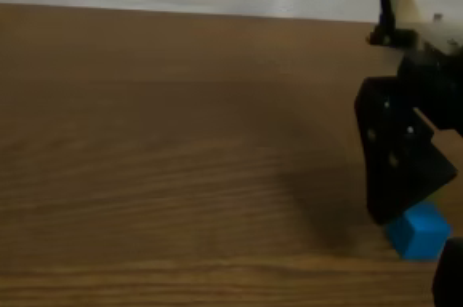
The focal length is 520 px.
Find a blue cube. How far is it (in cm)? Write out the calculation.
Pixel: (420, 229)
Opposite edges: (397, 251), (443, 219)
Size in the image = sqrt((443 - 397)**2 + (251 - 219)**2) = 56 px
True size ~ 3.7 cm
Distance from the camera = focal length * true size / size in the image = 520 * 3.7 / 56 = 34.4 cm
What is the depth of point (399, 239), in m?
0.347
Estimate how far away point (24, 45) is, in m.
0.529
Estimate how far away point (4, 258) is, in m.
0.303
